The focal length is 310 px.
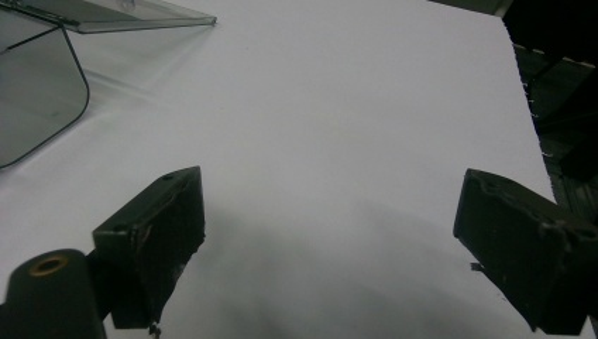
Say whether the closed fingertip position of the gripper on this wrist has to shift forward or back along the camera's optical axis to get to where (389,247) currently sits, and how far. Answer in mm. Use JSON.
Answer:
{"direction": "forward", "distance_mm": 25}

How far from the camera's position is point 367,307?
0.119m

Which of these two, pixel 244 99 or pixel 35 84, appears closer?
pixel 35 84

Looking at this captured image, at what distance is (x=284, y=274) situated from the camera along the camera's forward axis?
123mm

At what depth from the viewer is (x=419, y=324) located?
117 millimetres

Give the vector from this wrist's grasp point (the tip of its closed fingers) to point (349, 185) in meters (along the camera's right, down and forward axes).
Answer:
(0.017, 0.002, 0.045)

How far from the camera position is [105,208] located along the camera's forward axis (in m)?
0.131

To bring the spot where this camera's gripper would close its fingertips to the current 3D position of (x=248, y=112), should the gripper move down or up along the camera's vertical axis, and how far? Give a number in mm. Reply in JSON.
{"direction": "up", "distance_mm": 41}

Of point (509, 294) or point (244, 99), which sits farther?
point (244, 99)

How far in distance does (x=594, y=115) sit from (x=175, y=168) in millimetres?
1389

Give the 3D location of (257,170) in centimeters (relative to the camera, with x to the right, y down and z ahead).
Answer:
(-2.1, 0.1, 15.6)

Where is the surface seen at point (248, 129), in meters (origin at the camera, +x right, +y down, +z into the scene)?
(-0.028, -0.023, 0.175)

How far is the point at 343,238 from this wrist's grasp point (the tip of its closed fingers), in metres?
0.036

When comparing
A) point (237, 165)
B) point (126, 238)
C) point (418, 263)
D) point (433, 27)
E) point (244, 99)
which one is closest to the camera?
point (126, 238)

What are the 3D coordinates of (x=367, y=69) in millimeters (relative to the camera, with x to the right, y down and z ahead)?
(53, -76, 235)

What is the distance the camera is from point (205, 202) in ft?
0.459

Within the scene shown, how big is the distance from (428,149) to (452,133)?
2.7 centimetres

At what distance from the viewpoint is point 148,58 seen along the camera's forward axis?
207 millimetres

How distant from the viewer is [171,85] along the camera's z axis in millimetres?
191

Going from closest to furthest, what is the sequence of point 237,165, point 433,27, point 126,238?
point 126,238
point 237,165
point 433,27

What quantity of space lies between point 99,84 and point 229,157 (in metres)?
0.098

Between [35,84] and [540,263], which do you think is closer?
[540,263]

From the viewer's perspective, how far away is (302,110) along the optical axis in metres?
0.192

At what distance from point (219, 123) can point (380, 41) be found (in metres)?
0.174

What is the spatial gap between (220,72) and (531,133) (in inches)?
8.53

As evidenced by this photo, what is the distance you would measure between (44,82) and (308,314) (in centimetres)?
15.4

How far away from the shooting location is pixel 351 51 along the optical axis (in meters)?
0.250
